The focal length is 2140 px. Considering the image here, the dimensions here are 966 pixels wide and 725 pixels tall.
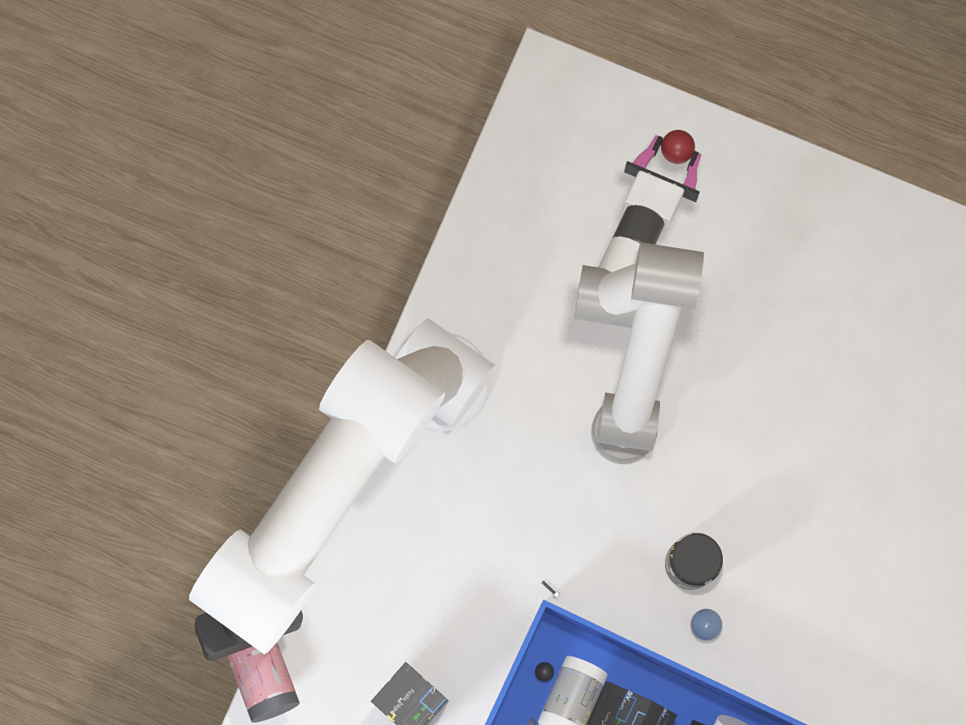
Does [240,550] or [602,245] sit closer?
[240,550]

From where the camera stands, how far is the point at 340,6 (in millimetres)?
3862

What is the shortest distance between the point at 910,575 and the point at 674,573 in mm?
338

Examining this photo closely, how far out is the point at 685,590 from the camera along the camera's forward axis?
113.93 inches

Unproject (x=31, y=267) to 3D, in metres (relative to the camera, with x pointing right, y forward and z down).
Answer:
(-0.797, 3.780, -0.168)

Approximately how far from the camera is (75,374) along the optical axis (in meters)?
3.748

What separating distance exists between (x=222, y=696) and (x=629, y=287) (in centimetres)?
147.5

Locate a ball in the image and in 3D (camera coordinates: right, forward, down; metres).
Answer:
(706, 624), at (0.297, 2.844, 0.348)

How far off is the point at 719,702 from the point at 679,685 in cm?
5.7

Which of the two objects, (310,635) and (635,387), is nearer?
(635,387)

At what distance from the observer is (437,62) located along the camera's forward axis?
384.5 cm

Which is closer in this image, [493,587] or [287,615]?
[287,615]

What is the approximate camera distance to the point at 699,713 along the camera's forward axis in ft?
9.395

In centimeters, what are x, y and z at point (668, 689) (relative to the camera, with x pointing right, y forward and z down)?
(24.9, 286.9, 43.9)

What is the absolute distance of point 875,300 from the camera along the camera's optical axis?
2.961 meters

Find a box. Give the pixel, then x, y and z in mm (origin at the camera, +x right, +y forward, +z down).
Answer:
[409, 698], at (-92, 2680, 421)

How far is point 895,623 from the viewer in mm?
2887

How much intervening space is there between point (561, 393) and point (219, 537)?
984mm

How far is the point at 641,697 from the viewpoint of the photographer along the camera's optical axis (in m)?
2.776
